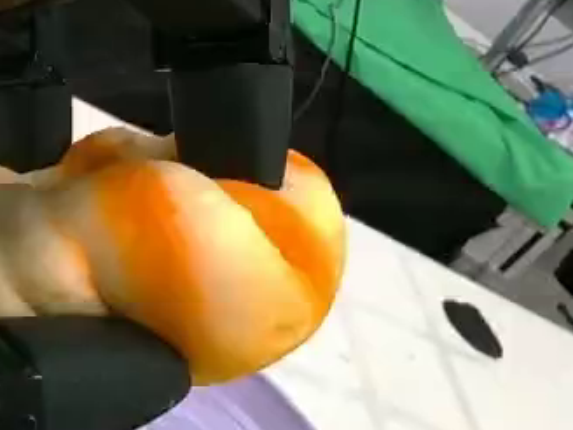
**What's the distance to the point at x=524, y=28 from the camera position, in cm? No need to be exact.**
134cm.

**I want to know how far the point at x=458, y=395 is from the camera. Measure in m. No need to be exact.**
Around 0.49m.

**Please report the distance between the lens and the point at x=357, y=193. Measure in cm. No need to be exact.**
Maybe 80cm.

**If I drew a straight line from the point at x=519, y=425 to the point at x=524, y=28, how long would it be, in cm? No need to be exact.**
~100cm

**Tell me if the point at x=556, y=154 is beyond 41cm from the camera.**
Yes.

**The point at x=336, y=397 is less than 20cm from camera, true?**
No.

